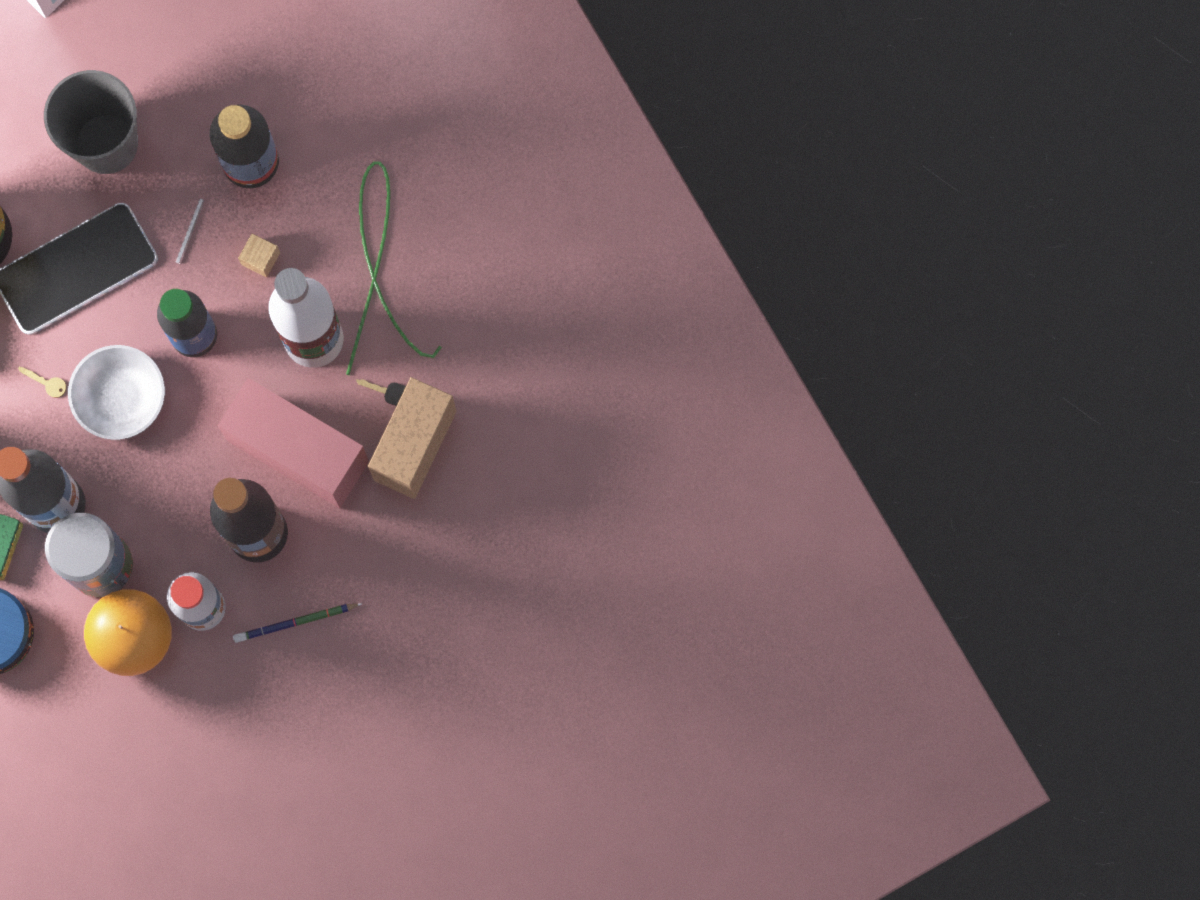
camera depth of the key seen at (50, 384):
10 ft
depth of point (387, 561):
10 ft
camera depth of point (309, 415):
9 ft
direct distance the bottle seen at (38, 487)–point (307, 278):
1 ft
